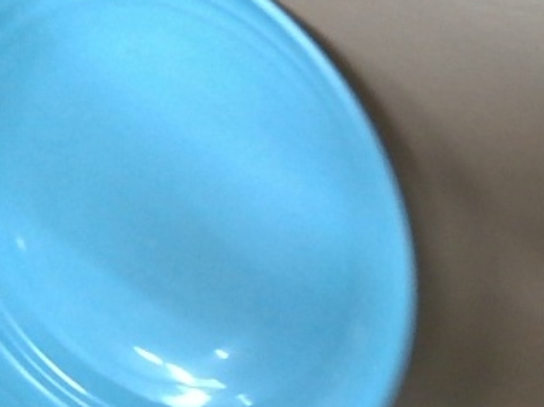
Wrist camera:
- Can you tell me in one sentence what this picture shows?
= A slightly blurry close-up of a shiny light blue plate resting on a plain brown surface, with bright reflections near the bottom.
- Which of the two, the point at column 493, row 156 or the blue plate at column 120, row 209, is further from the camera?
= blue plate at column 120, row 209
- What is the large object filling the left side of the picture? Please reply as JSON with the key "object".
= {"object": "plate"}
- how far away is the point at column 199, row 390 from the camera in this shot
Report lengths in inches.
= 9.9
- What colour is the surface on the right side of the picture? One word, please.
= Brown
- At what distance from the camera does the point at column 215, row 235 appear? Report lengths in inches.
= 9.2
